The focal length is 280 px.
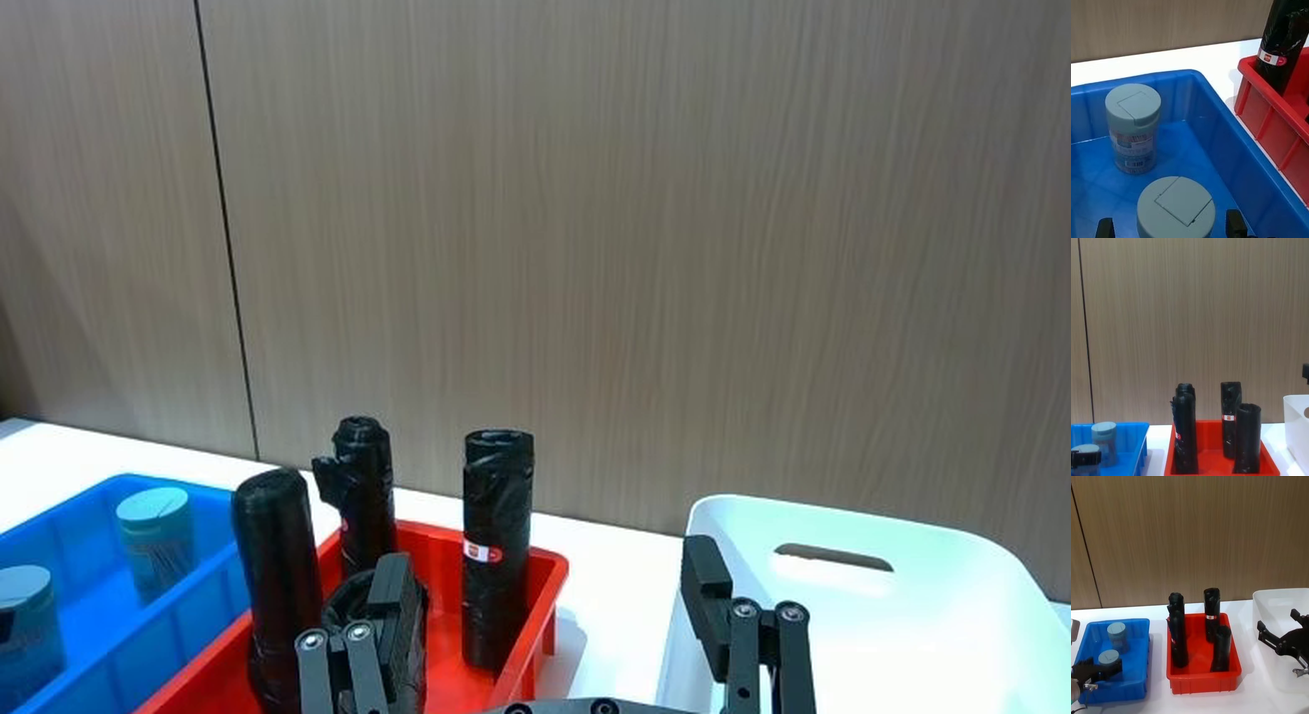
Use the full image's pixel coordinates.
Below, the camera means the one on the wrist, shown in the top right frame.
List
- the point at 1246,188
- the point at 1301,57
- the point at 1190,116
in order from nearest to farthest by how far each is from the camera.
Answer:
the point at 1246,188 < the point at 1190,116 < the point at 1301,57

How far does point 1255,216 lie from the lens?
0.24 meters

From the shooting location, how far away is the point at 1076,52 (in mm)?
411

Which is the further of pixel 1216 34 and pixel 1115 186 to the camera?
pixel 1216 34

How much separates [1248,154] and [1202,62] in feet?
0.86

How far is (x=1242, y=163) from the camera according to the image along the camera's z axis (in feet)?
0.80

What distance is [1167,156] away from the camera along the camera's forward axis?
0.30 meters

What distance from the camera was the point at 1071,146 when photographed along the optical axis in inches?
11.28

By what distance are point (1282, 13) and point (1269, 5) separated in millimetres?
269

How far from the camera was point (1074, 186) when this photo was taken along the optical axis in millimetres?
253

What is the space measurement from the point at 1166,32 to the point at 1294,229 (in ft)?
1.17

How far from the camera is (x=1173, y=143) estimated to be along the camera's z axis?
0.31 m

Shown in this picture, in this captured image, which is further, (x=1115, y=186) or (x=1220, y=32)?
(x=1220, y=32)

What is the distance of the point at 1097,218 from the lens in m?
0.24

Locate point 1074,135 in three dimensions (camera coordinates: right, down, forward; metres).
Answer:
(-0.124, 0.018, 0.284)

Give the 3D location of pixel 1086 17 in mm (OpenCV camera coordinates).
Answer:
(-147, -145, 384)

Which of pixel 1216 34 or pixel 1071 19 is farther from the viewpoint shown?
pixel 1216 34

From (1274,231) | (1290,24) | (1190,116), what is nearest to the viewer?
(1274,231)

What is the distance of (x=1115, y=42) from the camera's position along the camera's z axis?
0.43m

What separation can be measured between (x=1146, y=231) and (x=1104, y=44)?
1.121ft

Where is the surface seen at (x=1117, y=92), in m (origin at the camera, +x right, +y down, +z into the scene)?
(-0.064, -0.024, 0.240)

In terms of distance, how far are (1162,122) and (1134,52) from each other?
7.04 inches

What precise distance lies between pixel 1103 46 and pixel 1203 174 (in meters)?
0.26
